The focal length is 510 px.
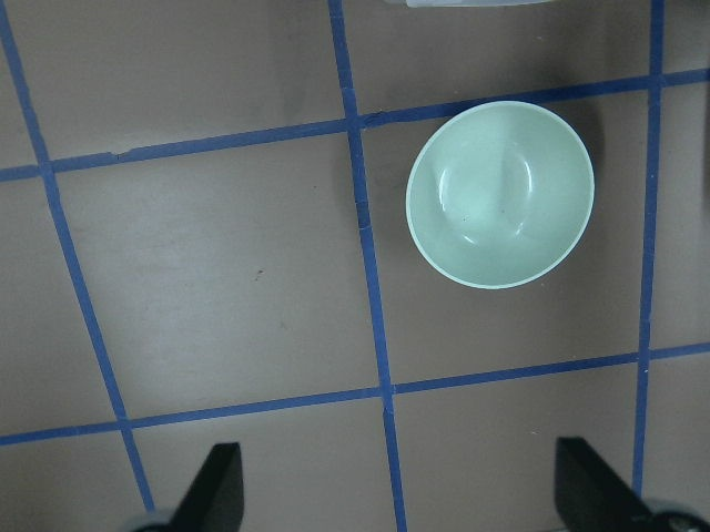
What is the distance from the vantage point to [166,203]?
0.418 m

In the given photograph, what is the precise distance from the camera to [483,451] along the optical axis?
1.646 feet

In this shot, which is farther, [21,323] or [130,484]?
[130,484]

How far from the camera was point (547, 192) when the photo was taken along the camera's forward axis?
40.3 centimetres

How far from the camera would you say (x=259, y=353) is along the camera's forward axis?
46.1cm

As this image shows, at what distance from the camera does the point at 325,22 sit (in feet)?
1.253

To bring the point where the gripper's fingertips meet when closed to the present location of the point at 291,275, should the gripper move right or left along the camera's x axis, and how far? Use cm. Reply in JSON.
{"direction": "left", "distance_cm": 7.1}

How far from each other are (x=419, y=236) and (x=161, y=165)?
0.698 ft

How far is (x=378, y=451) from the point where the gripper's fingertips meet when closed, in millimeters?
360

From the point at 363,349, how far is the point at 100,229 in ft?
0.804

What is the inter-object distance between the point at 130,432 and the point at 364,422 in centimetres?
22.1

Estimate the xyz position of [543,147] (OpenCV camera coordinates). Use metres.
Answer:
(0.137, -0.087, 0.389)

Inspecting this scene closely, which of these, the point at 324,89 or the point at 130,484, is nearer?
the point at 324,89

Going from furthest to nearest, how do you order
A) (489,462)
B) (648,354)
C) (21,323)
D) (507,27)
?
(489,462) > (648,354) > (21,323) > (507,27)

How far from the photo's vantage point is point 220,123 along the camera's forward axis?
1.315ft

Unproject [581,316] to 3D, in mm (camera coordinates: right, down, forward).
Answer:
(198, 49, 461)

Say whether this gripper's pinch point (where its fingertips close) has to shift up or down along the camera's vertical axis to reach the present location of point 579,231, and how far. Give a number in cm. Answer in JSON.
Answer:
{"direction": "up", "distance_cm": 8.3}

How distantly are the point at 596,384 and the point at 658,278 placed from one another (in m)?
0.113

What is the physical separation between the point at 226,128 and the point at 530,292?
29.1 cm

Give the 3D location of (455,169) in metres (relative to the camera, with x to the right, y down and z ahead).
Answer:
(0.075, -0.075, 0.413)

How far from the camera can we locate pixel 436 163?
0.404 meters

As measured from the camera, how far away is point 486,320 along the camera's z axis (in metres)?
0.460

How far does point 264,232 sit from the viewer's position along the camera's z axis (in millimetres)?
428

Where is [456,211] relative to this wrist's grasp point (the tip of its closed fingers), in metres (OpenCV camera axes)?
(0.068, -0.103, 0.265)

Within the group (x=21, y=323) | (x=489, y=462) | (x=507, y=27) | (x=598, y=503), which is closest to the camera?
(x=598, y=503)

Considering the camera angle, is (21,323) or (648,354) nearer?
(21,323)

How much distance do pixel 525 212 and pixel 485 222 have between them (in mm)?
33
